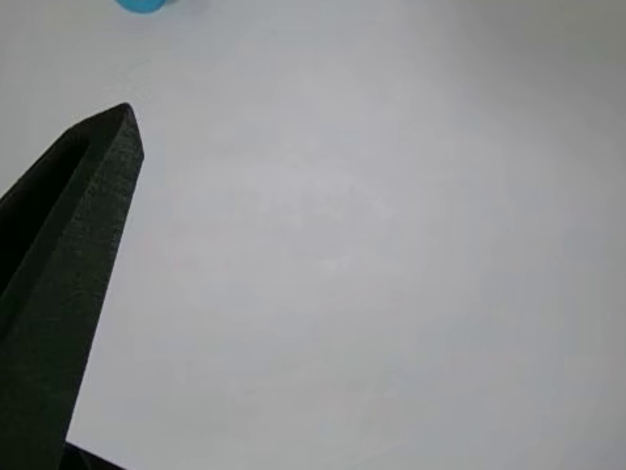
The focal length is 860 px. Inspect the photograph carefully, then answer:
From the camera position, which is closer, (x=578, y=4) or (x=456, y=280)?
(x=578, y=4)

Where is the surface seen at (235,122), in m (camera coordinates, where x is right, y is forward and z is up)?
(-0.026, 0.301, 0.039)

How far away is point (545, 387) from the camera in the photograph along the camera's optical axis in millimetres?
301

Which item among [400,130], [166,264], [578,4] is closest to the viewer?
[578,4]

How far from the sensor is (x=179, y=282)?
32.0 centimetres

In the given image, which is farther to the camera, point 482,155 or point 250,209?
point 250,209

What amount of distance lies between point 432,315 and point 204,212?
8.9 cm

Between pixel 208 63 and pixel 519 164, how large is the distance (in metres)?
0.112

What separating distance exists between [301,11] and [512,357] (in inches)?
5.55

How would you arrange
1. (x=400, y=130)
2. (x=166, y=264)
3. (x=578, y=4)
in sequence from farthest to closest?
(x=166, y=264) > (x=400, y=130) > (x=578, y=4)

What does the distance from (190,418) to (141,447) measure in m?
0.024

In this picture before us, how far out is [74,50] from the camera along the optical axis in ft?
1.007

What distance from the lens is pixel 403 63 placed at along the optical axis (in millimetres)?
283

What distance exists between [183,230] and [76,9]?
86 millimetres

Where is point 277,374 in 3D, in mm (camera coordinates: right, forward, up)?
(-12, 320, -50)

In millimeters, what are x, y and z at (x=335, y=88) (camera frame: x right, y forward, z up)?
(8, 291, 50)

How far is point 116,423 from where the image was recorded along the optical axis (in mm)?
339

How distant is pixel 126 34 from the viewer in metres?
0.302

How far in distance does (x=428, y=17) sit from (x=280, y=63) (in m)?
0.053

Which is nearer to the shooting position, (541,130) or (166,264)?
(541,130)

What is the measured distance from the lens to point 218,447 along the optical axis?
33.2 centimetres

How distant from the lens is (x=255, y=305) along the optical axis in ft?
1.036

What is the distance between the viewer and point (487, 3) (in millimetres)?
273
